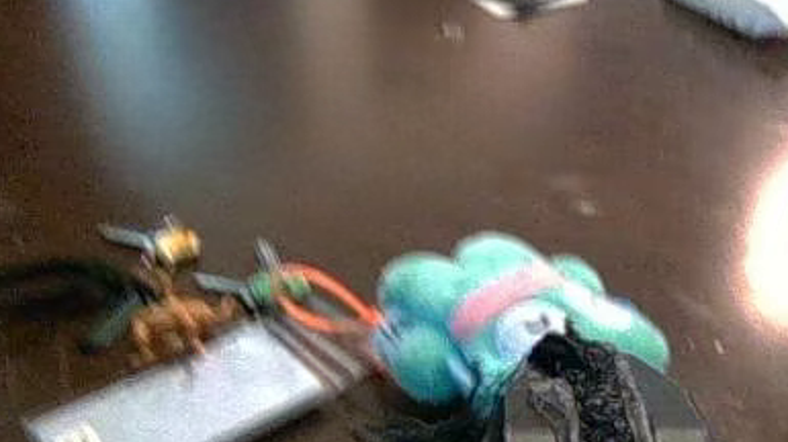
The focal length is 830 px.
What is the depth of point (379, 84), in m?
0.496
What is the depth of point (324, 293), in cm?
32.5
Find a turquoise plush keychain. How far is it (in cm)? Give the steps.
Location: (469, 314)
Endpoints: (377, 353), (605, 292)
Size in the image = √((605 − 377)² + (353 − 292)²) = 236 px
Physical size ≈ 7.6 cm
Distance = focal length × physical size ÷ size in the image = 830 × 7.6 ÷ 236 = 26.7 cm
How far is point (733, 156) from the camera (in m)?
0.423
